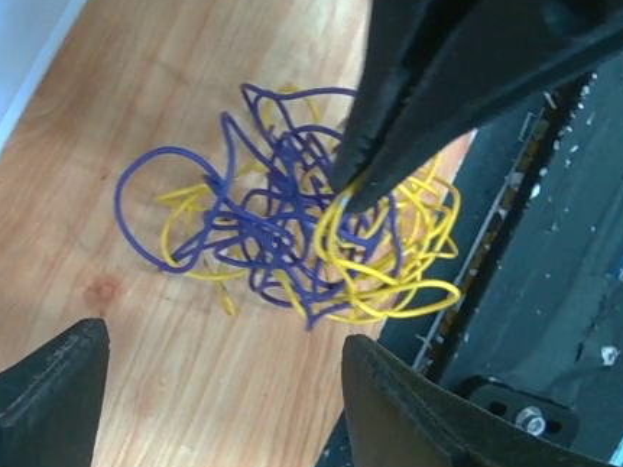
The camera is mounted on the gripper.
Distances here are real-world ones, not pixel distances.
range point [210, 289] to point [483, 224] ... 125 mm
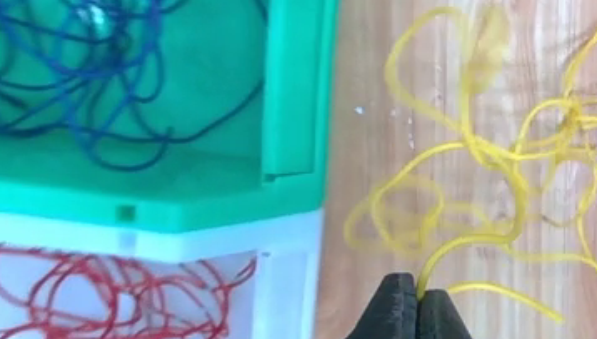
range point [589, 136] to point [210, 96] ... 158 mm
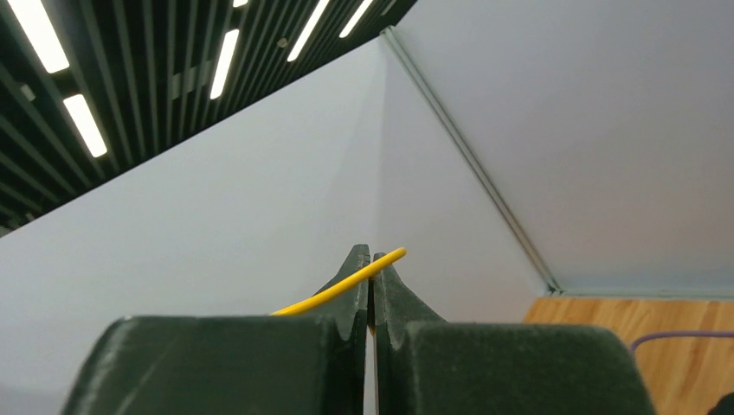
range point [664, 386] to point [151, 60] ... 3313 mm
